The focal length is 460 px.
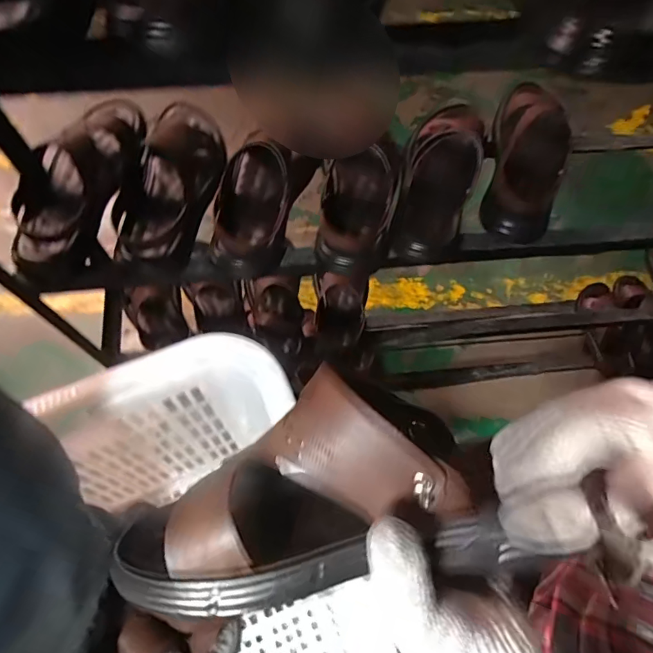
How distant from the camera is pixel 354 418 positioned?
9.18 inches

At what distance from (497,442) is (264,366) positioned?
0.352m

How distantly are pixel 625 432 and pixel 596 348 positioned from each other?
118.6cm

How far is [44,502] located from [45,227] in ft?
1.151

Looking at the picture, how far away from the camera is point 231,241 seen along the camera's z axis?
22.63 inches

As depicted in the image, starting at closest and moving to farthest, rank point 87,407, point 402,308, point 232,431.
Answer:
point 87,407 → point 232,431 → point 402,308

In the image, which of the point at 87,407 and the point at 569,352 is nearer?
the point at 87,407

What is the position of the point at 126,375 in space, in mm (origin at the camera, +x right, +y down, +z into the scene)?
(-241, 59, 558)

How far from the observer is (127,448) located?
0.705 metres

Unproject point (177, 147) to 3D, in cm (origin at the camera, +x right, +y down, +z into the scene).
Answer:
(-20.9, -25.0, 64.5)

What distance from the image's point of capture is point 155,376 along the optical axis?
22.27 inches

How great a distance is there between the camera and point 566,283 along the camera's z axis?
5.265 ft

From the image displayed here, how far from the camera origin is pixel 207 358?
568 mm

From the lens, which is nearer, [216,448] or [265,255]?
[265,255]

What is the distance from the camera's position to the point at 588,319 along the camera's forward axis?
3.160 ft

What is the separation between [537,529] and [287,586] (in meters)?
0.125

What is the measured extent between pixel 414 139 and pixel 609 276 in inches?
48.78

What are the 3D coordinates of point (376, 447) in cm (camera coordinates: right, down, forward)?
(2.5, 6.1, 23.1)

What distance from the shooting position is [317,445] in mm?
240

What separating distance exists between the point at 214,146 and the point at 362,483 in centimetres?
57.2

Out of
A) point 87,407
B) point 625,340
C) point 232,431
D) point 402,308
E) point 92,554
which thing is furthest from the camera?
point 402,308

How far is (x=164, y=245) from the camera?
58.0 cm
